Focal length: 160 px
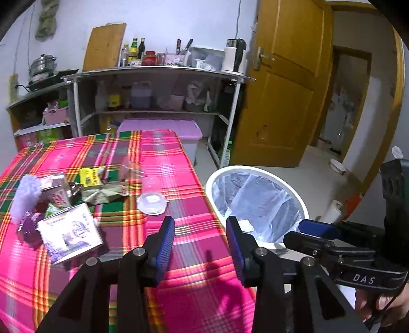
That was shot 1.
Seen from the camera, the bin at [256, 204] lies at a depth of 0.434 m.
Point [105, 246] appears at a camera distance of 0.158 m.
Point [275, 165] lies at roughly 1.468 m from the camera.
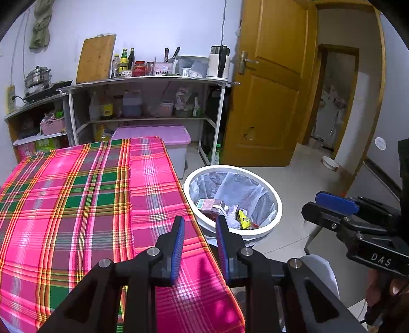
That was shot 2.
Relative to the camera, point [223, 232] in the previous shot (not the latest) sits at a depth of 0.213 m.
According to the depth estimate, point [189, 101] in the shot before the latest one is 1.166 m from the camera.
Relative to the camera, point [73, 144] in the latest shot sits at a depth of 0.846 m.
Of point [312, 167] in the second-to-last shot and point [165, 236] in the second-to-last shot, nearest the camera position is point [165, 236] in the second-to-last shot.
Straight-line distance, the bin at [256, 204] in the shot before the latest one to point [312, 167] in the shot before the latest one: 1.704 m.
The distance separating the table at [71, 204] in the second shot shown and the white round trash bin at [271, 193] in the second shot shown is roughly 0.472 m.
